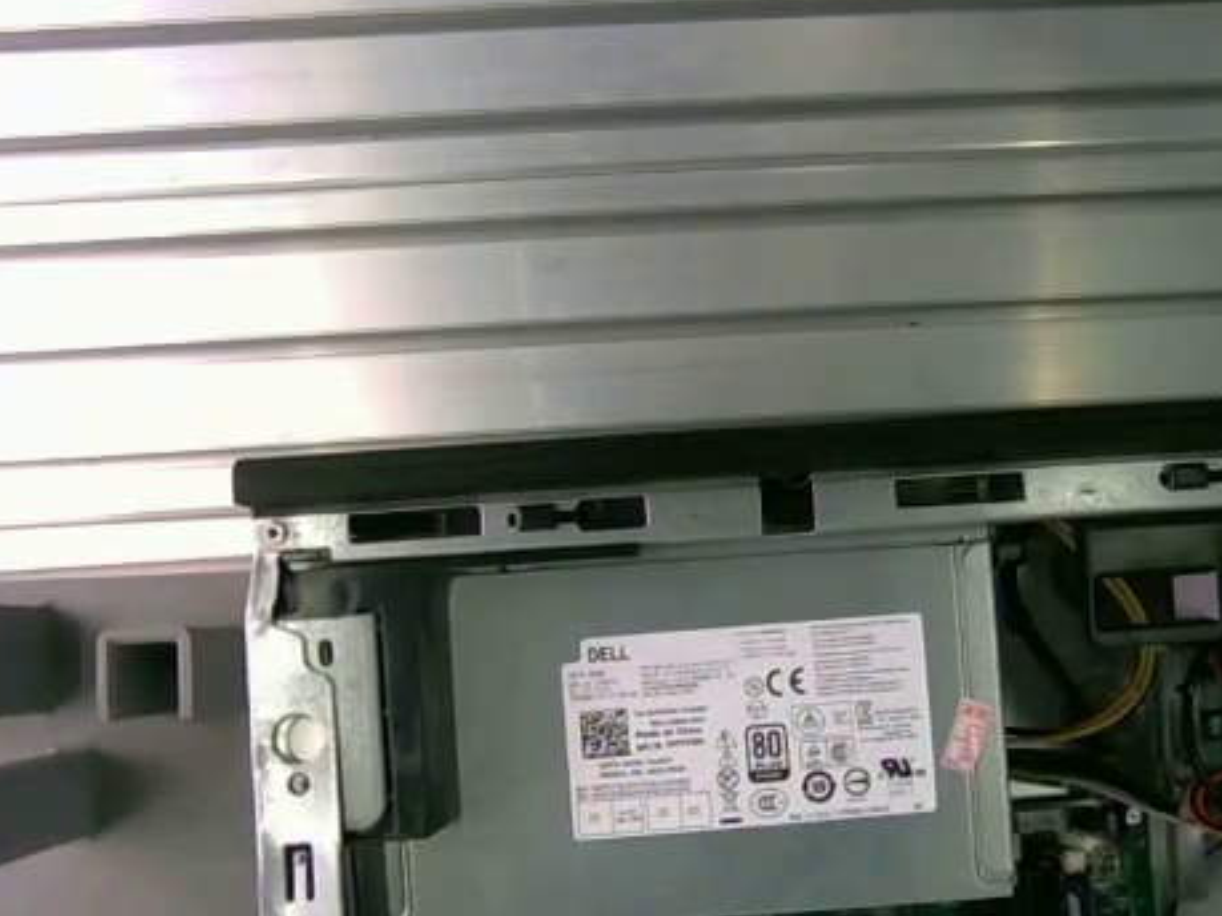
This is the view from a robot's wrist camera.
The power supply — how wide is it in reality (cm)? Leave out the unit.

7.6

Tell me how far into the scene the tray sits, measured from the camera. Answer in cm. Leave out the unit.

32.2

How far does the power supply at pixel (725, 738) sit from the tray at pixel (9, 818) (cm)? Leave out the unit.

24.3

